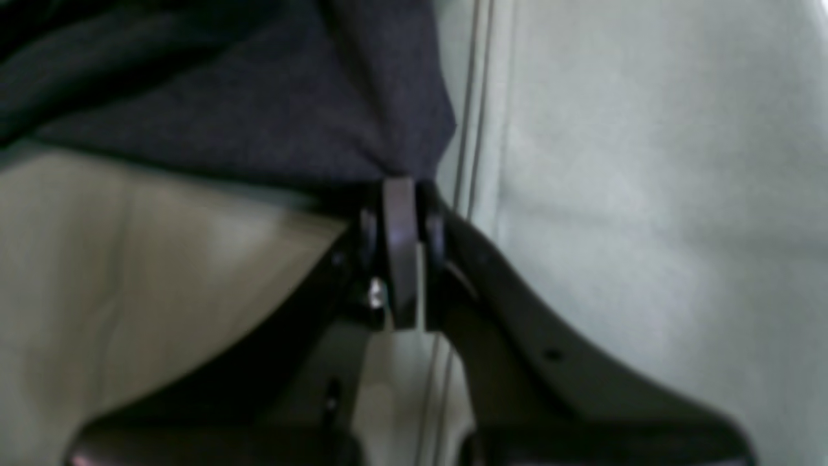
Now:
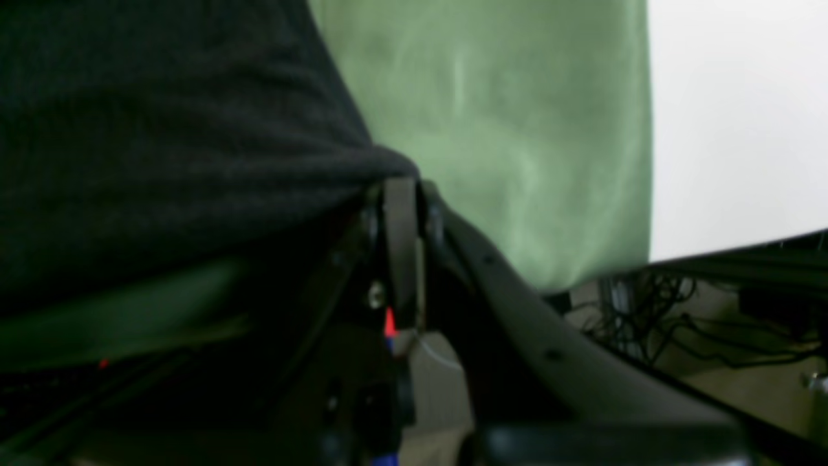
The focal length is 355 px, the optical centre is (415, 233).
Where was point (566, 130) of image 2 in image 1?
out of view
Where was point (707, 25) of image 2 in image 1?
out of view
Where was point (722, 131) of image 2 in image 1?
out of view
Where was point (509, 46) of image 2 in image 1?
out of view
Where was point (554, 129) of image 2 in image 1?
out of view
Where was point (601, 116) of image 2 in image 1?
out of view
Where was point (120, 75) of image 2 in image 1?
out of view
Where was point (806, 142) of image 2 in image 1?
out of view
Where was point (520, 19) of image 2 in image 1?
out of view
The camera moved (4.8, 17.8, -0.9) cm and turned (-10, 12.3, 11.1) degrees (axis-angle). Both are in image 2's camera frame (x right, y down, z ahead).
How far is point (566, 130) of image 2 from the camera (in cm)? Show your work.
Same point in image 1: out of view, so can't triangulate
Depth by eye ≈ 17.0 cm
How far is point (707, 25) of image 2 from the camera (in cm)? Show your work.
Same point in image 1: out of view, so can't triangulate
Depth by eye ≈ 18.3 cm
